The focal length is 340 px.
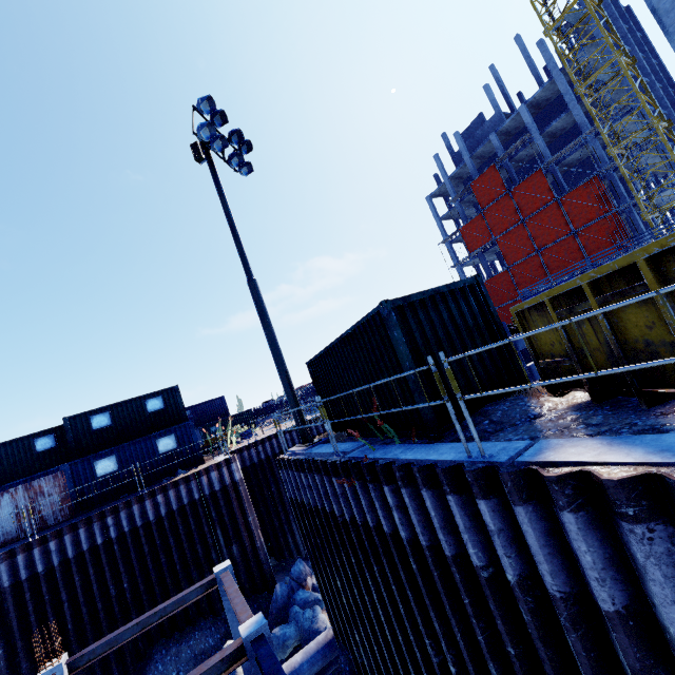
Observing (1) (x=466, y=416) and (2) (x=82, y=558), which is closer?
(1) (x=466, y=416)

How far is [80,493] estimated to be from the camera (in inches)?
651

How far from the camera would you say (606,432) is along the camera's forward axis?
3.65 metres

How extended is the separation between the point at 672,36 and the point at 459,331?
15.6 m

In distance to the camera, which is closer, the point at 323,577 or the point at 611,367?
the point at 611,367

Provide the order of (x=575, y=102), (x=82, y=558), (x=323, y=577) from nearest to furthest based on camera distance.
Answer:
(x=323, y=577), (x=82, y=558), (x=575, y=102)

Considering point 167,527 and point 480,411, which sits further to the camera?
point 167,527

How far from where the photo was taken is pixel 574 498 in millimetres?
3062

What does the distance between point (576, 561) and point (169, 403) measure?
22.6 meters

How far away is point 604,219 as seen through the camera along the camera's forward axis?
32781 mm

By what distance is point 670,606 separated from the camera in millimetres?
2588

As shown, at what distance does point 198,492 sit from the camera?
54.7 ft

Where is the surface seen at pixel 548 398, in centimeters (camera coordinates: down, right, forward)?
(101, 351, 560)

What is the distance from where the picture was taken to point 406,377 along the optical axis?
6.08 m

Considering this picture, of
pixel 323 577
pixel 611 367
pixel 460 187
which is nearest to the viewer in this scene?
pixel 611 367

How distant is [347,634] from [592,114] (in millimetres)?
32227

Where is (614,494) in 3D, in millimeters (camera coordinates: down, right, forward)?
(1265, 2237, 2727)

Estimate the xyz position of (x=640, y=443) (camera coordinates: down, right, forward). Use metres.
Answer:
(0.97, 2.77, 3.08)

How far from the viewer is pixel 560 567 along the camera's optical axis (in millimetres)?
3375

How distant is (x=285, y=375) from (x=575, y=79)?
29335 mm

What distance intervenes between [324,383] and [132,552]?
494 inches

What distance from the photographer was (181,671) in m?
13.6

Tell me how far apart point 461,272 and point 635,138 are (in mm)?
27666
